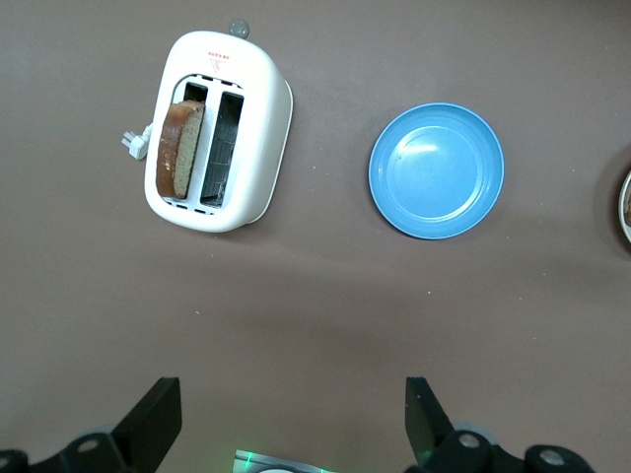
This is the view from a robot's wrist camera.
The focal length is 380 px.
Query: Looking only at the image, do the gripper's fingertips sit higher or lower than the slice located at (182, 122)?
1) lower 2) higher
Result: 1) lower
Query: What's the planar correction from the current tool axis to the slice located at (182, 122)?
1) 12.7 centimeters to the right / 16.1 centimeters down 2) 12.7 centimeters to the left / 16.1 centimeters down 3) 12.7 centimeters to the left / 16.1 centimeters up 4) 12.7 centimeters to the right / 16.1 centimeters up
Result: 3) 12.7 centimeters to the left / 16.1 centimeters up
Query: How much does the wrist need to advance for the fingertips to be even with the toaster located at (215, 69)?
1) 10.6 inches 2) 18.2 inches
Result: 1) 10.6 inches
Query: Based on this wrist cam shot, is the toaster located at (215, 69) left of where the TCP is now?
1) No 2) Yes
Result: 2) Yes
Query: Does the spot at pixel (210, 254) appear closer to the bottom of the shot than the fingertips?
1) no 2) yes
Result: 1) no
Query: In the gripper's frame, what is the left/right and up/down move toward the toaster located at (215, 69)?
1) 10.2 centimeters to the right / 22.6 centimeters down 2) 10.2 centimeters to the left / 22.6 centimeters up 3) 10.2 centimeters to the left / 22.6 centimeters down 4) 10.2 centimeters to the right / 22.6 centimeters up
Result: 2) 10.2 centimeters to the left / 22.6 centimeters up
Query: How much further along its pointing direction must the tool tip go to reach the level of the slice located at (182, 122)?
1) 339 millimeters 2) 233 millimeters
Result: 2) 233 millimeters
